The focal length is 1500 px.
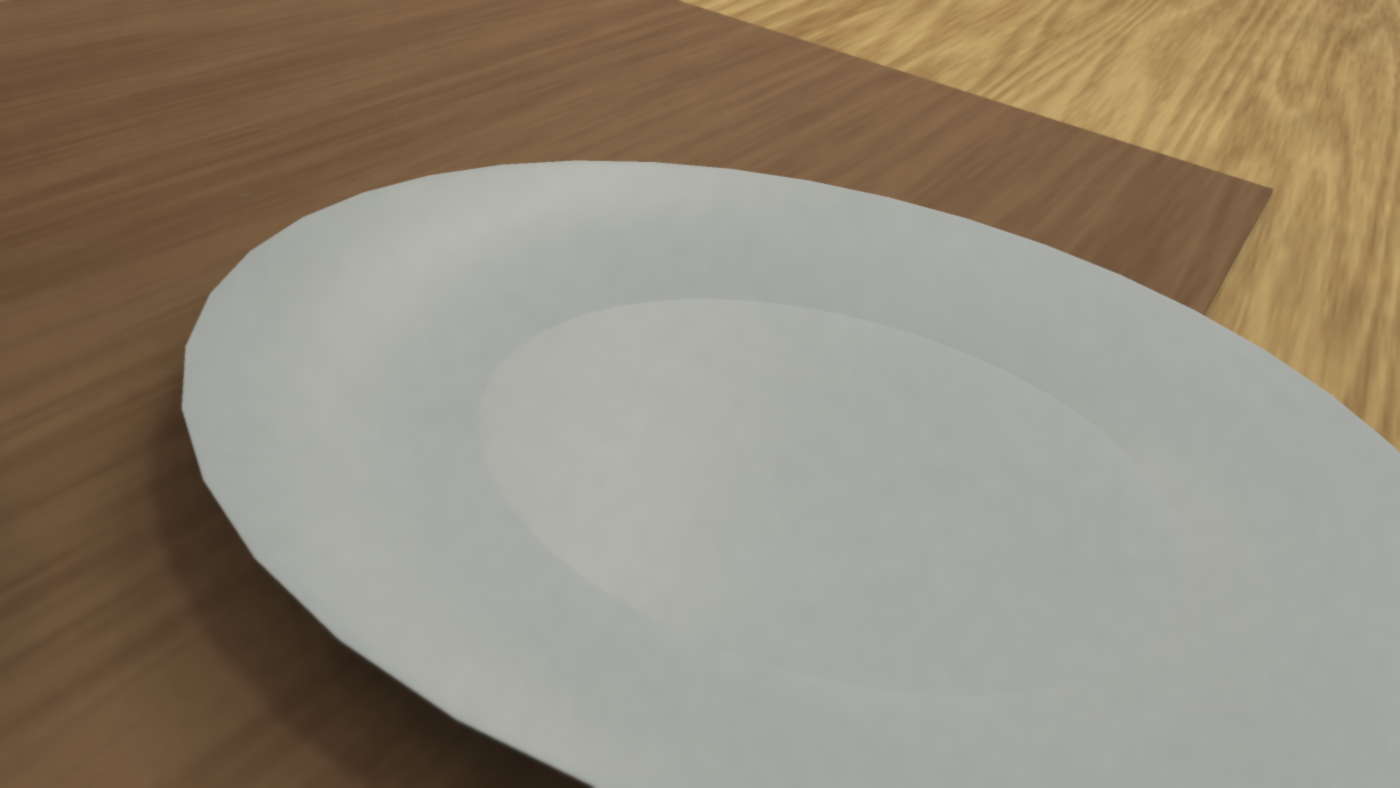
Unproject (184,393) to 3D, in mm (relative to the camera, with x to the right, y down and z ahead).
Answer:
(-79, 0, 231)

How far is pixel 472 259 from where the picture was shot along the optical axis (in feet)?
1.006

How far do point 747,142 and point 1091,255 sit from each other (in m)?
0.104

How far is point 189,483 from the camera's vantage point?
23.9cm

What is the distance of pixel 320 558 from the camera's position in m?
0.203

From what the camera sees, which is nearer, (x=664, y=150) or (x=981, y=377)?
(x=981, y=377)

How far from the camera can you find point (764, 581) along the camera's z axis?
0.238 metres

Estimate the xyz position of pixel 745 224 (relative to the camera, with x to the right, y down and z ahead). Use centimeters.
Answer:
(1.1, -4.0, 35.0)

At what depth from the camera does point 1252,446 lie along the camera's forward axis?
298 mm

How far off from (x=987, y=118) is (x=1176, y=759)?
34.0 cm

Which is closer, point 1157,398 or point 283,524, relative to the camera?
point 283,524

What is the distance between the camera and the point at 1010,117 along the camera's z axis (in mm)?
518

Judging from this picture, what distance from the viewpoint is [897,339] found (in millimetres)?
328

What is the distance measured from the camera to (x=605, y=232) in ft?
1.090

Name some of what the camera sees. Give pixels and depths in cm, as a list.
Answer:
- plate (800, 490): 26.4 cm

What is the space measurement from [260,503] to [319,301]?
0.070 m

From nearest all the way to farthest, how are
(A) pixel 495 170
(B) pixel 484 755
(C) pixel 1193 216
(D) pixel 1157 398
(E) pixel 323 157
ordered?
(B) pixel 484 755, (D) pixel 1157 398, (A) pixel 495 170, (E) pixel 323 157, (C) pixel 1193 216

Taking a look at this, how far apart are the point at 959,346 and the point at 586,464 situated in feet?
0.353
